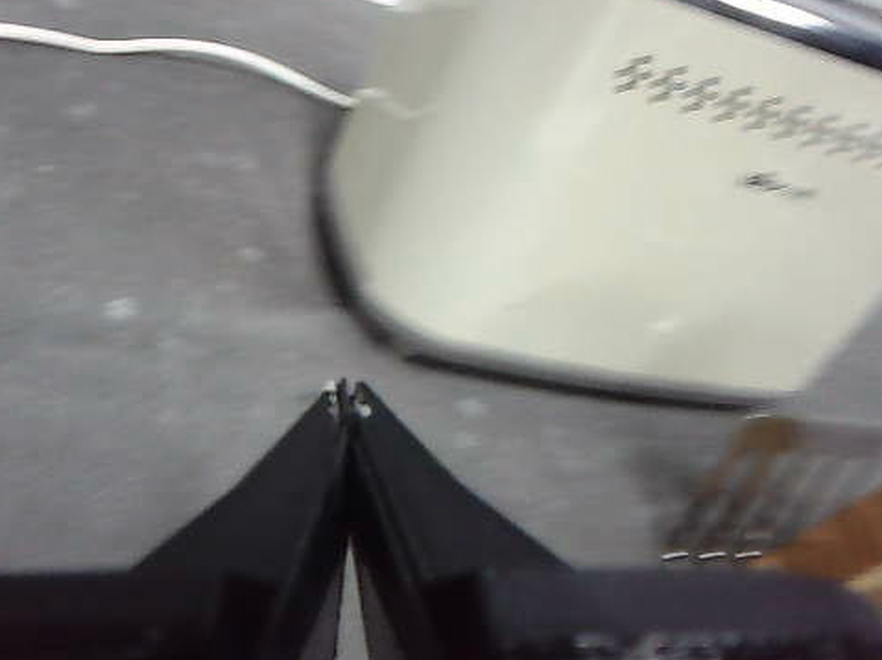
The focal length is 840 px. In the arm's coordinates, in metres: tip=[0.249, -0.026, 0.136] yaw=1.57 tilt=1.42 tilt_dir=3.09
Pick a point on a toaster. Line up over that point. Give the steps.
Toaster: pixel (576, 205)
Spot straight below the gripper: below the image
Gap right in the image ≈ 0.092 m
Gap up in the image ≈ 0.162 m
Image right, in the arm's axes = (cos(yaw), sin(yaw)) = (cos(1.57), sin(1.57)) = (0.001, 1.000)
Image up, in the arm's axes = (-sin(yaw), cos(yaw)) = (-1.000, 0.001)
Move = gap right × image right + gap up × image up = 0.092 × (0.001, 1.000) + 0.162 × (-1.000, 0.001) = (-0.162, 0.092) m
Target = tip + move = (0.249, -0.026) + (-0.162, 0.092) = (0.087, 0.066) m
Distance to move = √((-0.162)² + 0.092²) = 0.186 m
Lined up before moving (within 0.02 m)? 0.186 ≥ 0.02, so no
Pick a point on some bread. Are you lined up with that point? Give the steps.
Bread: pixel (868, 531)
Spot straight below the gripper: below the image
Gap right in the image ≈ 0.178 m
Gap up in the image ≈ 0.069 m
Image right, in the arm's axes = (cos(yaw), sin(yaw)) = (cos(1.57), sin(1.57)) = (0.001, 1.000)
Image up, in the arm's axes = (-sin(yaw), cos(yaw)) = (-1.000, 0.001)
Move = gap right × image right + gap up × image up = 0.178 × (0.001, 1.000) + 0.069 × (-1.000, 0.001) = (-0.069, 0.178) m
Target = tip + move = (0.249, -0.026) + (-0.069, 0.178) = (0.180, 0.152) m
Distance to move = √((-0.069)² + 0.178²) = 0.191 m
Lined up (within 0.02 m)? 0.191 ≥ 0.02, so no
